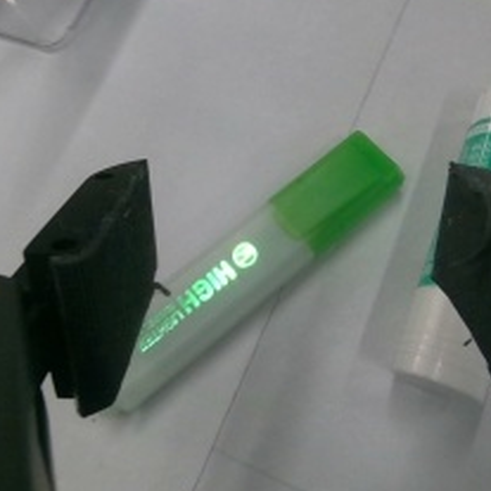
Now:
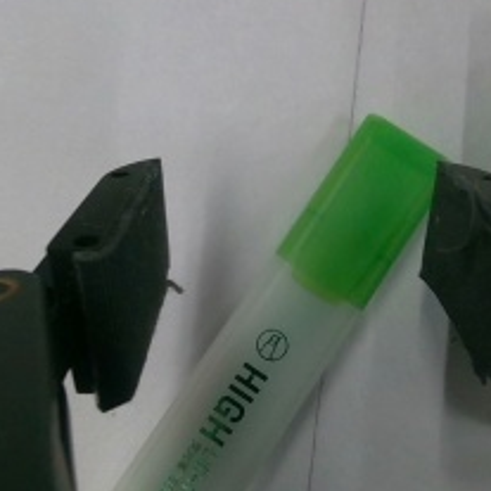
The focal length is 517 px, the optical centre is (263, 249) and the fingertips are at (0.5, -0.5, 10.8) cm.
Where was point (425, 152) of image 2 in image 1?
[385, 160]
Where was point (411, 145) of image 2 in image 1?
[378, 154]
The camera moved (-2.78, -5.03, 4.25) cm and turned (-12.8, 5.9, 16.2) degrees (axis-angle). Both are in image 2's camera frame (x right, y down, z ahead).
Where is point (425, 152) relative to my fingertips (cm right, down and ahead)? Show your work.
In image 1: (385, 160)
Lens distortion: small
With the camera's turn undone = (385, 160) rotated by (12.8, -5.9, -16.2) degrees = (289, 13)
Disparity in y = 13 − 152 = -139 px
Pixels from centre = 13 − 249 = -236 px
Depth = (focal length × move down − pixels from centre × move ahead) / disparity = (517 × (-5.03) − (-236) × 4.25) / (-139) = (-2600.51 − (-1003)) / (-139) = -1597.51 / (-139) = 11.5 cm
Right of the camera = (x − centre x) × depth / focal length = (425 − 263) × 11.5 / 517 = 3.6 cm
Down from the camera = (y − centre y) × depth / focal length = (152 − 249) × 11.5 / 517 = -2.2 cm
From the fingertips = (right, down, depth) − fingertips = (3.6, -2.2, 11.5) − (0.5, -0.5, 10.8) = (3.1, -1.7, 0.7) cm
Is that point where the fingertips would close? maybe
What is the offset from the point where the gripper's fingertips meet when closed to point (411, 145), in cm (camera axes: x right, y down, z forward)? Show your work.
In image 1: (378, 154)
Lens distortion: small
With the camera's turn undone = (378, 154) rotated by (12.8, -5.9, -16.2) degrees = (281, 8)
Disparity in y = 8 − 145 = -137 px
Pixels from centre = 8 − 249 = -241 px
Depth = (focal length × move down − pixels from centre × move ahead) / disparity = (517 × (-5.03) − (-241) × 4.25) / (-137) = (-2600.51 − (-1024.25)) / (-137) = -1576.26 / (-137) = 11.5 cm
Right of the camera = (x − centre x) × depth / focal length = (411 − 263) × 11.5 / 517 = 3.3 cm
Down from the camera = (y − centre y) × depth / focal length = (145 − 249) × 11.5 / 517 = -2.3 cm
From the fingertips = (right, down, depth) − fingertips = (3.3, -2.3, 11.5) − (0.5, -0.5, 10.8) = (2.8, -1.8, 0.7) cm
Is that point where the fingertips would close? maybe
